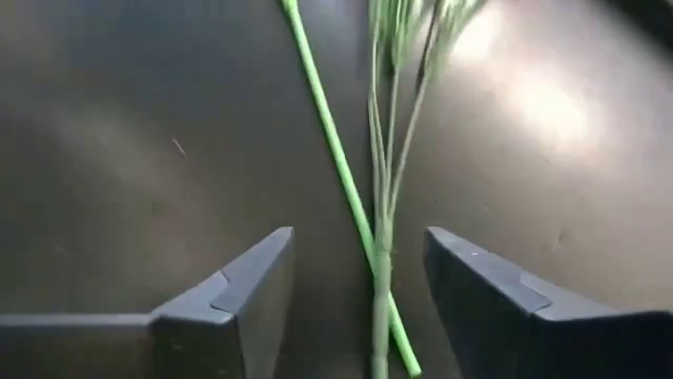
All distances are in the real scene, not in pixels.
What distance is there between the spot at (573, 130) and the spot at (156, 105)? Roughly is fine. 212 millimeters
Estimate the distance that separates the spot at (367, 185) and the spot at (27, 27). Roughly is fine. 182 millimeters
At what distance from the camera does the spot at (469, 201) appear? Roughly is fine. 160 millimeters
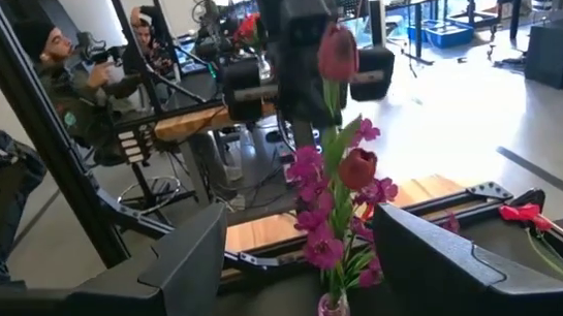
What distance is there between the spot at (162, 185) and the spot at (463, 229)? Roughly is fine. 2100 millimeters
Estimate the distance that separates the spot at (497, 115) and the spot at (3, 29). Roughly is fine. 3051 millimeters
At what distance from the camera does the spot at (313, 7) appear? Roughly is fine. 337 millimeters
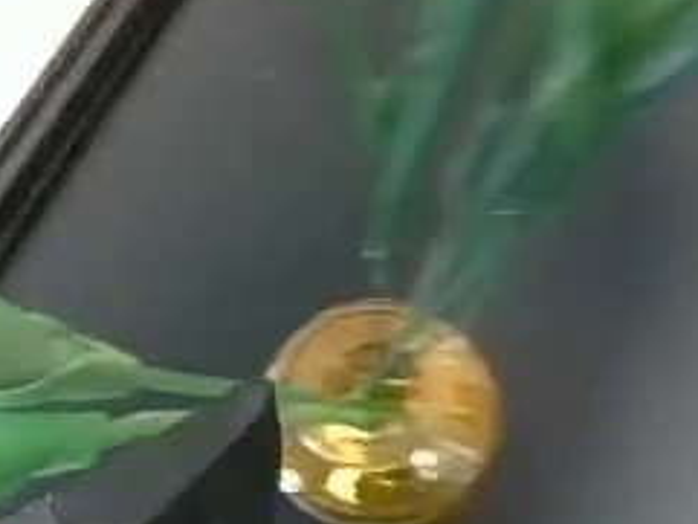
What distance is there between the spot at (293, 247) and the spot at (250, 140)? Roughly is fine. 53 millimeters
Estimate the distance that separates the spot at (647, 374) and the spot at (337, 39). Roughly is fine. 196 millimeters
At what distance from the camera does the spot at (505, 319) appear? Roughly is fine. 363 millimeters
